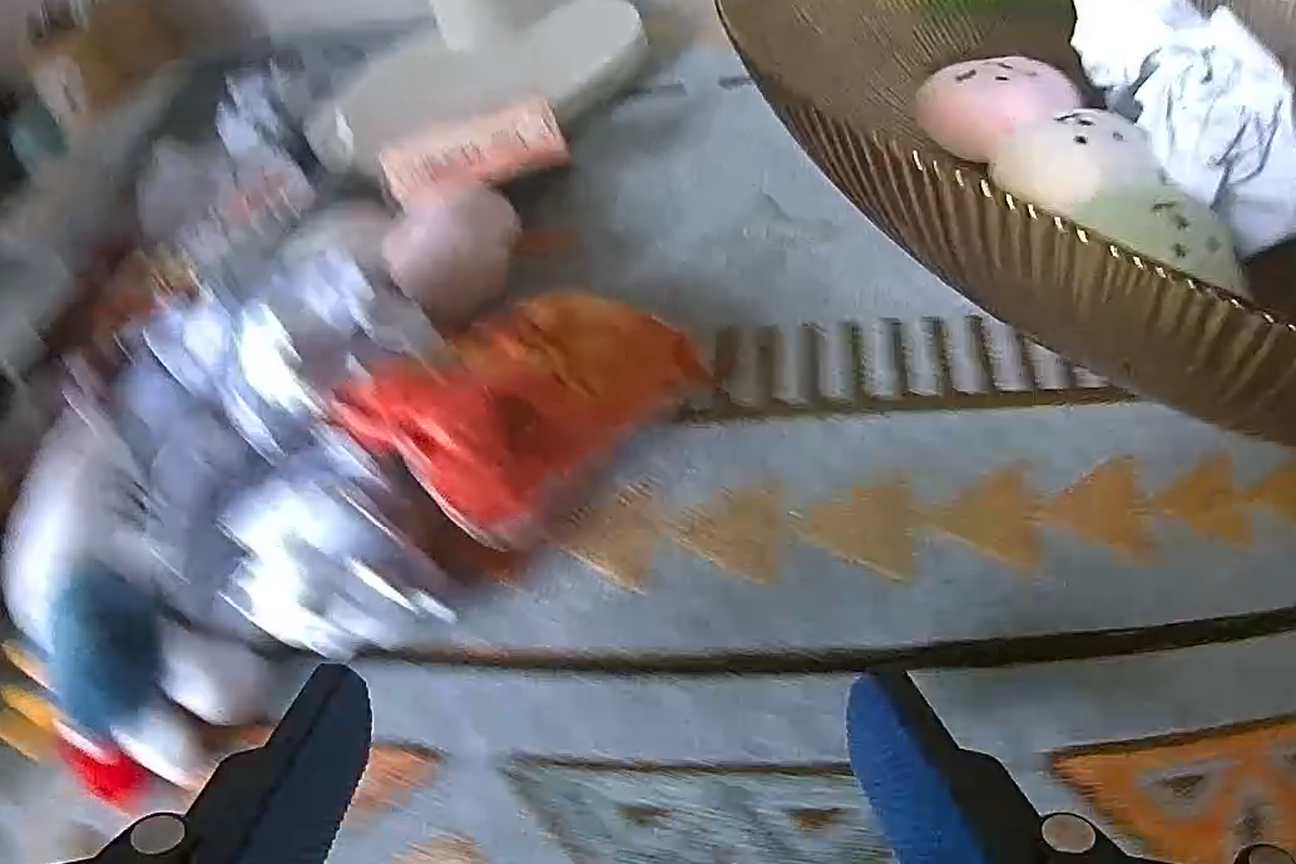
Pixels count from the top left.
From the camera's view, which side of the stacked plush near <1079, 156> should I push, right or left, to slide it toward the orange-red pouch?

right

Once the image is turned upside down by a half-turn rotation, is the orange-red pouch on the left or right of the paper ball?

right

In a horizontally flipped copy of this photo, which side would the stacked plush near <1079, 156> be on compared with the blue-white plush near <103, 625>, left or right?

left

